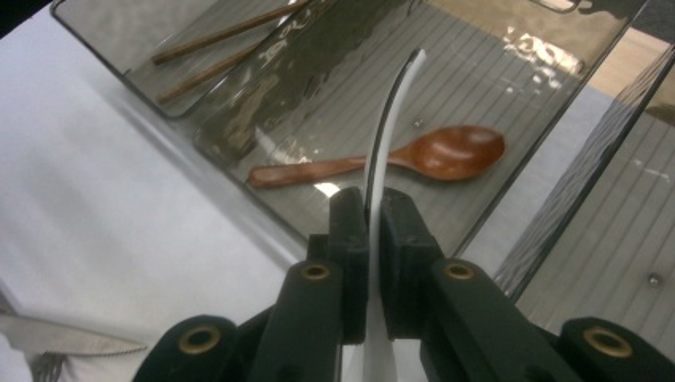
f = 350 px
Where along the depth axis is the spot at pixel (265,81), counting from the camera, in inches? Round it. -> 9 inches
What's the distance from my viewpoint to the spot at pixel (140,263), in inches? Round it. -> 10 inches
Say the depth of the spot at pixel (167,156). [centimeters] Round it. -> 28 centimeters
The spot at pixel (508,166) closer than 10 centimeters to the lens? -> no
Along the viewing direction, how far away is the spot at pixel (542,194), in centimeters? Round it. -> 24 centimeters
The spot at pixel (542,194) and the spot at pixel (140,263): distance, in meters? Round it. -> 0.29 meters
